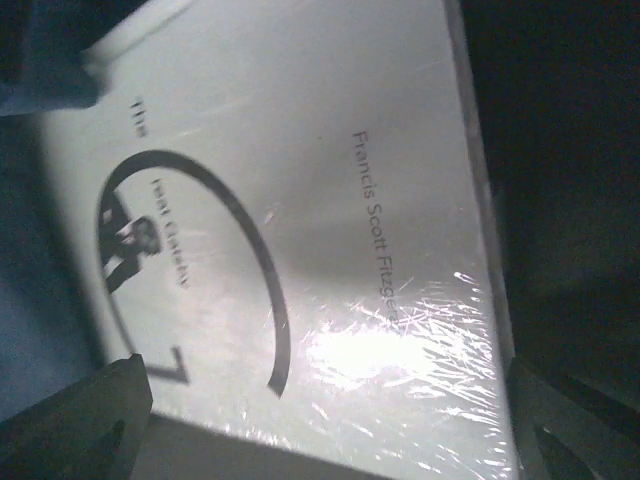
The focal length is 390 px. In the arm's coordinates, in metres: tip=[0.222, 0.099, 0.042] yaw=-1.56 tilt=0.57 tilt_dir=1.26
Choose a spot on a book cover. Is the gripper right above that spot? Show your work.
Book cover: at (330, 200)
Going straight down, the gripper lands at: (360, 343)
Offset right in the picture ≈ -0.010 m
Offset up in the picture ≈ 0.040 m
Picture right, in the arm's axes = (cos(yaw), sin(yaw)) = (cos(-1.56), sin(-1.56)) = (0.011, -1.000)
Picture up, in the arm's axes = (-sin(yaw), cos(yaw)) = (1.000, 0.011)
Move = offset right × picture right + offset up × picture up = -0.010 × (0.011, -1.000) + 0.040 × (1.000, 0.011) = (0.040, 0.010) m
New position = tip + move = (0.222, 0.099) + (0.040, 0.010) = (0.262, 0.109) m
Distance to move = √(0.040² + 0.010²) = 0.041 m
Lined up (within 0.02 m)? 0.041 ≥ 0.02, so no
